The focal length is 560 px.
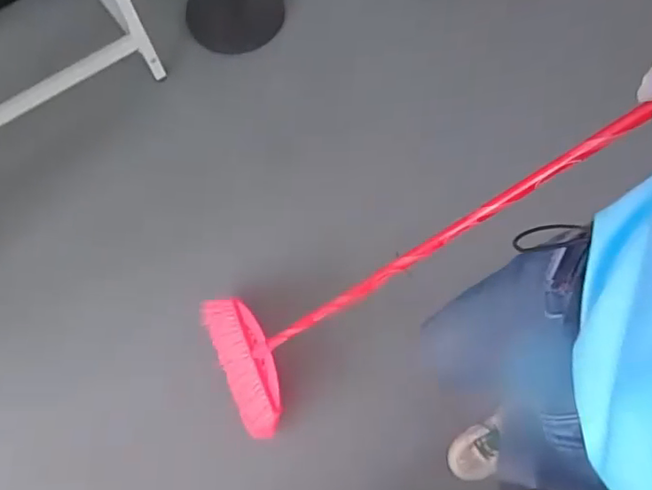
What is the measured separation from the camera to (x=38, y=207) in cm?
175.5

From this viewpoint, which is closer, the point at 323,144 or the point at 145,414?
the point at 323,144

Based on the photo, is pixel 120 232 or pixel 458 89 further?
pixel 120 232

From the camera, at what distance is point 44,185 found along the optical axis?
1719mm

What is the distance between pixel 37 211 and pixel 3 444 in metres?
0.784

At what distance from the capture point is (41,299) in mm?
1903

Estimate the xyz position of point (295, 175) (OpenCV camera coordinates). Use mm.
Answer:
(-108, -250, 2002)

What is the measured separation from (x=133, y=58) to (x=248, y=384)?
0.892 metres

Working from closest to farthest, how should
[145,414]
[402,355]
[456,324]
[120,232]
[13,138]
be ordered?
[456,324]
[402,355]
[13,138]
[120,232]
[145,414]

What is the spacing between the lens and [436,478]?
123.0 centimetres

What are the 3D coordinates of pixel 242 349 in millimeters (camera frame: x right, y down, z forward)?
(-183, 229, 1234)

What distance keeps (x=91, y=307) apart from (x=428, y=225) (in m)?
1.272

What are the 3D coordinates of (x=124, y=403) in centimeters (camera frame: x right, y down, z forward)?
(-74.9, 58.9, 210.4)

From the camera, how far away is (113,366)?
6.850 ft

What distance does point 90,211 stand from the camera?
1844 mm

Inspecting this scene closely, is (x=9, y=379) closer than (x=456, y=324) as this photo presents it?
No

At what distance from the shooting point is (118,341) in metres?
2.082

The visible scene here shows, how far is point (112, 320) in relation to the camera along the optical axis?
80.88 inches

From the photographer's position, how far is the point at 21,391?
192.1 centimetres

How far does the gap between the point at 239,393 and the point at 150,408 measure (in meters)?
1.048

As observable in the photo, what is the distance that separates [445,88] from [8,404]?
177.4 centimetres

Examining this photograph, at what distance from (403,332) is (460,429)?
264mm

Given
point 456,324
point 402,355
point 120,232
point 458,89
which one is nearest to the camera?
point 456,324
